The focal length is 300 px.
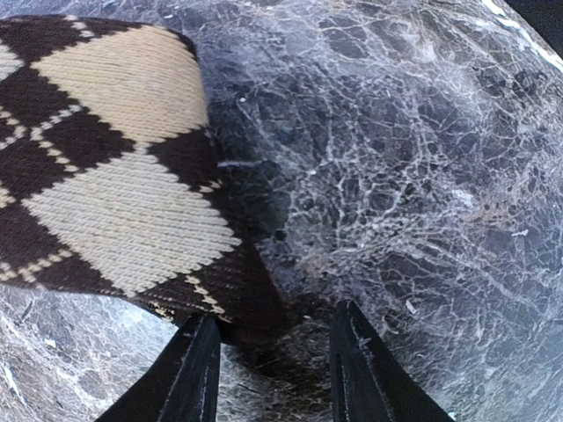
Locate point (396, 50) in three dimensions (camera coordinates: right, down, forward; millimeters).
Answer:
(42, -55, 87)

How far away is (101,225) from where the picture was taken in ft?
0.213

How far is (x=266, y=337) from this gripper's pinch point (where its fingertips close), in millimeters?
14

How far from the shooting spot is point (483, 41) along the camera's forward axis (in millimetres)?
83

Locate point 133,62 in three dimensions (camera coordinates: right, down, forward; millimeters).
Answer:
(-35, -37, 63)

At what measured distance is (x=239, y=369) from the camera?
0.315 ft

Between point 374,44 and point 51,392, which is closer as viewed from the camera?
point 374,44

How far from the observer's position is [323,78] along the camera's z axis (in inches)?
3.57

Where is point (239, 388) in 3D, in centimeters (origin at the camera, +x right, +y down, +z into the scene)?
(-1.2, 6.4, 9.6)

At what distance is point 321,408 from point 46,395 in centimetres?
14.3

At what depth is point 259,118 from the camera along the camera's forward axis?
0.306 ft

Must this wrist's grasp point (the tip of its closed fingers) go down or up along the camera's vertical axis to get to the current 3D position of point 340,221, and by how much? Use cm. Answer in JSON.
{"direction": "up", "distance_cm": 2.7}

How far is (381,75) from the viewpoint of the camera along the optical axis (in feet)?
0.290

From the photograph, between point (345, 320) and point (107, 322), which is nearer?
point (345, 320)

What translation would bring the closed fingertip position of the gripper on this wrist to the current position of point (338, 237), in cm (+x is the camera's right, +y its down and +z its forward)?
(1.9, -2.2, 1.1)

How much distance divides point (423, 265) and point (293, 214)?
0.046 meters

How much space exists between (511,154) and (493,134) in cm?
1.1

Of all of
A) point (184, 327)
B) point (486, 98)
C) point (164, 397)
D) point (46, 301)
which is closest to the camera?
point (164, 397)

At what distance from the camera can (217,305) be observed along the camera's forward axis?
74 mm

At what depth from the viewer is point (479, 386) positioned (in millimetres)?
85

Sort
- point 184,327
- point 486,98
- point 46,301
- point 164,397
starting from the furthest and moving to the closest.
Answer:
point 46,301 > point 486,98 > point 184,327 > point 164,397

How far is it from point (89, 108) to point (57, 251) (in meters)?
0.036

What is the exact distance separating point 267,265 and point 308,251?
0.014 metres

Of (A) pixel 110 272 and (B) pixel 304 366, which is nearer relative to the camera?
(A) pixel 110 272

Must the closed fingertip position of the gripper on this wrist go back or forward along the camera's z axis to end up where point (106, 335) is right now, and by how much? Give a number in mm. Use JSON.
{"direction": "forward", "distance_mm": 22}

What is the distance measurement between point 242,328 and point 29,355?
129 mm

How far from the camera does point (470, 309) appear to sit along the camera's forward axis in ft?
0.283
